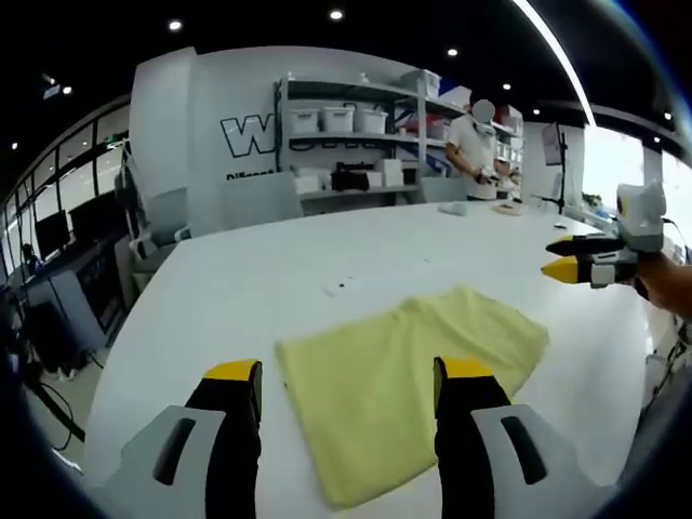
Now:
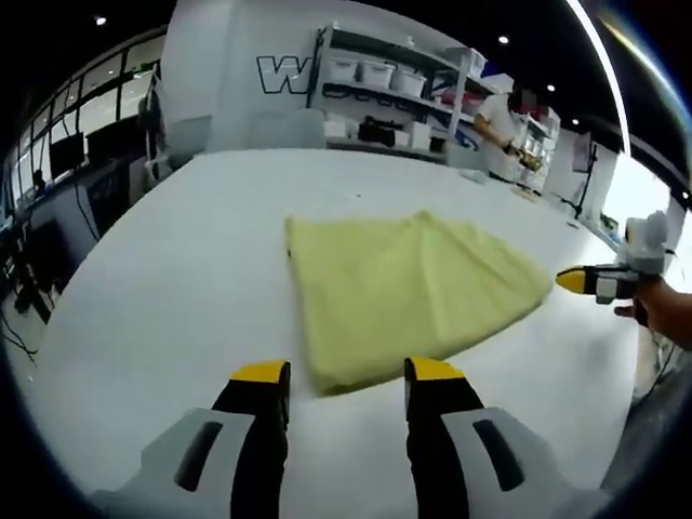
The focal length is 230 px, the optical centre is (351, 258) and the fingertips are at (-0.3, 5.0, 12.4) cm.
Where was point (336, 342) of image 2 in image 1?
[343, 476]
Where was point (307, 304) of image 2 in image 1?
[313, 445]
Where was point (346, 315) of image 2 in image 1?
[348, 449]
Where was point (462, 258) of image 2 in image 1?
[455, 348]
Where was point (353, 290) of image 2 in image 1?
[351, 421]
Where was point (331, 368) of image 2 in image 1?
[342, 499]
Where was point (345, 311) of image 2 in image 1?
[347, 446]
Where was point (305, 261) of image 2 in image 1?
[303, 395]
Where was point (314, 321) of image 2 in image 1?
[322, 462]
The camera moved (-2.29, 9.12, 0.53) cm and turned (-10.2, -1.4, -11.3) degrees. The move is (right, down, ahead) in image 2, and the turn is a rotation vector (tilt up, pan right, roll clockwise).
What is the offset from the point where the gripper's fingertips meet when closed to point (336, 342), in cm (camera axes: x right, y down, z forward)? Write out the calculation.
Same point in image 1: (343, 476)
Lens distortion: too large to triangulate
Depth ≈ 14.9 cm
Right of the camera ≈ -1.0 cm
Down from the camera ≈ 5.6 cm
Offset = (right, down, depth) - fingertips = (-1.0, 5.6, 14.9) - (-0.3, 5.0, 12.4) = (-0.7, 0.6, 2.5) cm
Would the fingertips close on that exact spot? no
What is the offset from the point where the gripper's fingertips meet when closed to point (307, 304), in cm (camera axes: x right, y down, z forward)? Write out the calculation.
Same point in image 1: (313, 445)
Lens distortion: too large to triangulate
Depth ≈ 17.6 cm
Right of the camera = (x - centre x) × depth / focal length = (307 - 351) × 17.6 / 230 = -3.4 cm
Down from the camera = (y - centre y) × depth / focal length = (304 - 258) × 17.6 / 230 = 3.5 cm
Offset = (right, down, depth) - fingertips = (-3.4, 3.5, 17.6) - (-0.3, 5.0, 12.4) = (-3.1, -1.5, 5.2) cm
Would the fingertips close on that exact spot? no
